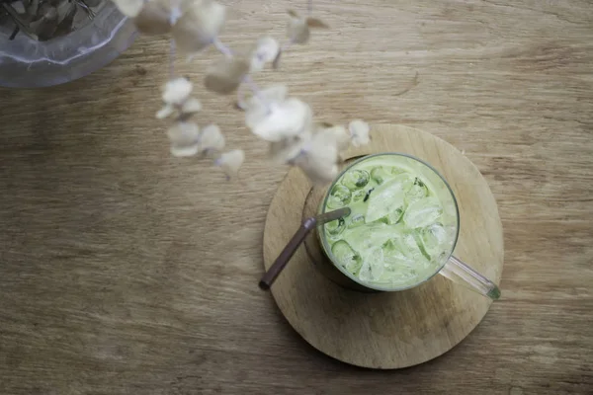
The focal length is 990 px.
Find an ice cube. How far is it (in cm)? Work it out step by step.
Location: (387, 197)
Edge pixels: (366, 219), (409, 176)
Span in the image = √((409 - 366)² + (219 - 176)²) = 61 px
Actual span ≈ 3.7 cm
Distance = focal length × actual span / span in the image = 990 × 3.7 / 61 = 60.0 cm
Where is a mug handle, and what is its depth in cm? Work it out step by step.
Location: (469, 277)
Edge pixels: (445, 264), (499, 295)
Span in the image = √((499 - 445)² + (295 - 264)²) = 62 px
Actual span ≈ 3.9 cm
Distance = focal length × actual span / span in the image = 990 × 3.9 / 62 = 62.3 cm
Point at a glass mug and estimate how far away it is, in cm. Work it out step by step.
Location: (446, 222)
Edge pixels: (327, 191), (499, 291)
Span in the image = √((499 - 327)² + (291 - 191)²) = 199 px
Actual span ≈ 12.2 cm
Distance = focal length × actual span / span in the image = 990 × 12.2 / 199 = 60.7 cm
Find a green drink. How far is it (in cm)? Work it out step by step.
Location: (390, 222)
Edge pixels: (382, 288), (398, 155)
Span in the image = √((398 - 382)² + (288 - 155)²) = 134 px
Actual span ≈ 8.2 cm
Distance = focal length × actual span / span in the image = 990 × 8.2 / 134 = 60.6 cm
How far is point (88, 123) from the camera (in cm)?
67.1
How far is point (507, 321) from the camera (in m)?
0.672
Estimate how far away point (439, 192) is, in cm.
61.1
